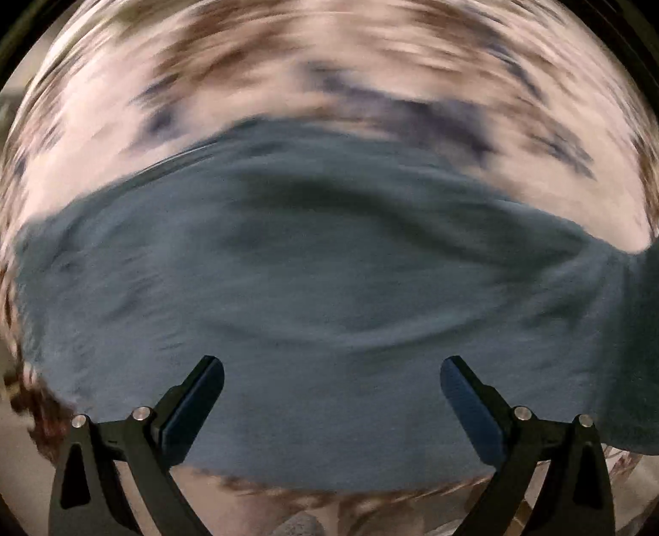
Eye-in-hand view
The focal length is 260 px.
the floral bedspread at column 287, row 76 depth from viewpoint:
274 mm
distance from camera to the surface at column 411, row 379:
275 mm
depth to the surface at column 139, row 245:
271 mm
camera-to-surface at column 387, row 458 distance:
248 mm
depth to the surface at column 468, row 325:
277 mm
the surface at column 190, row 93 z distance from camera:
277 mm
